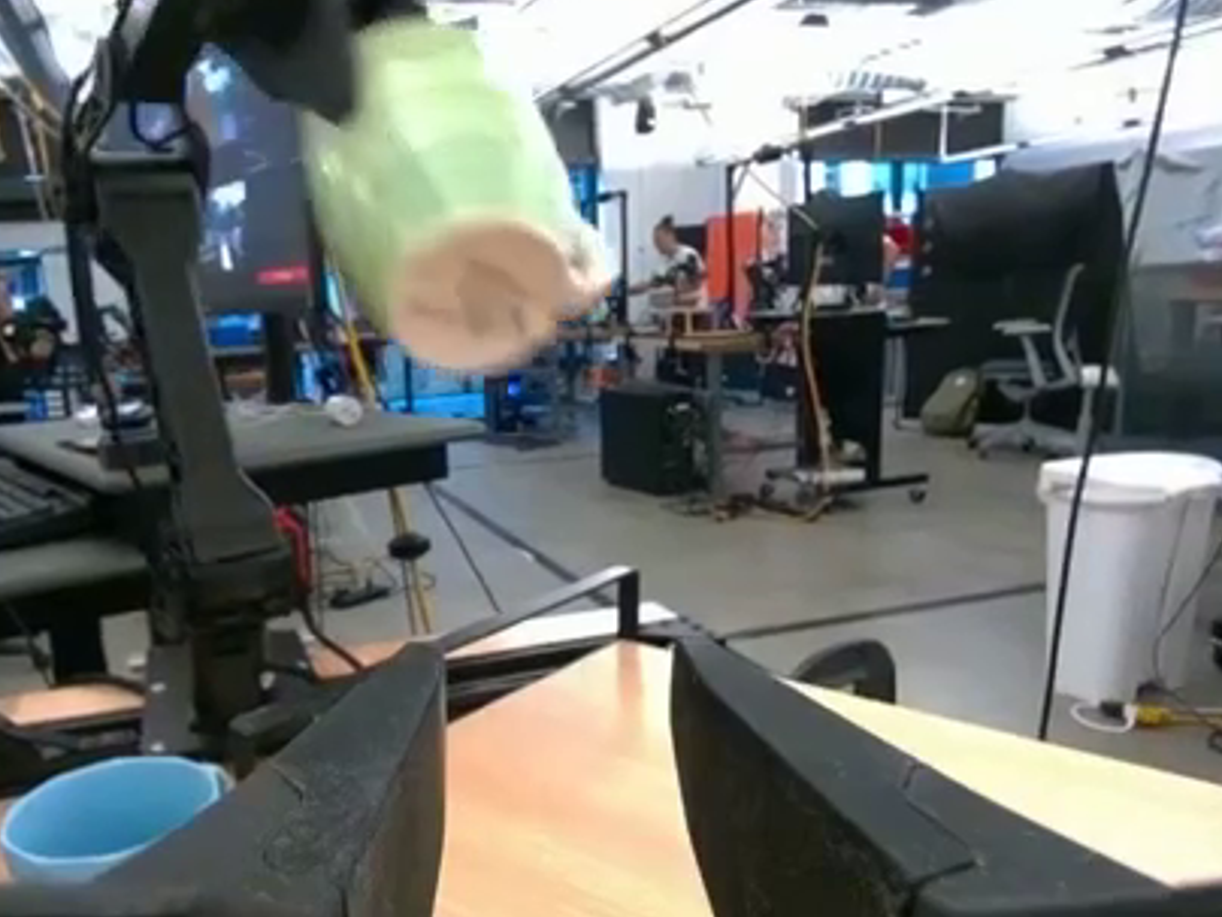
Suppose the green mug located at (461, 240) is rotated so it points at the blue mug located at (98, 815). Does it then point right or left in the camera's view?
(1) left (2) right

(1)

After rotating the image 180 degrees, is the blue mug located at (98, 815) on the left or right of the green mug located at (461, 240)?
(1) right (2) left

(1)

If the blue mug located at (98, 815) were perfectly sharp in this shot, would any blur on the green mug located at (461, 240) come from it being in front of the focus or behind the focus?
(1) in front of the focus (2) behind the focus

(1)

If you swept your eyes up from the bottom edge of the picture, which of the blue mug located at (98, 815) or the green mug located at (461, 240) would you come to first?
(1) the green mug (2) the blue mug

(2)

